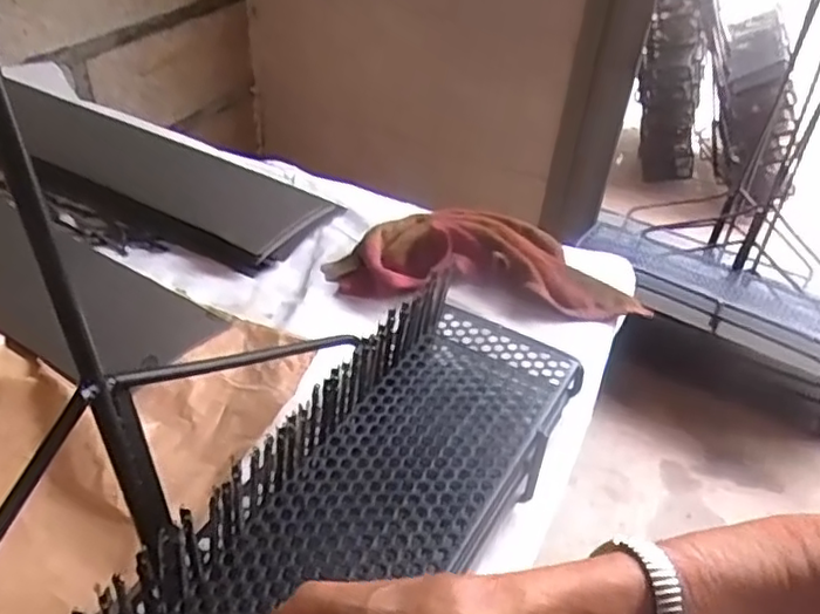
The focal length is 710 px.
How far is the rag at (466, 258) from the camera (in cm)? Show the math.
Endpoints: (325, 276), (652, 311)
True size ≈ 36.9 cm
Size in the image = √((652 − 325)² + (311 − 276)²) = 329 px
Distance from the camera = focal length × true size / size in the image = 710 × 36.9 / 329 = 79.6 cm
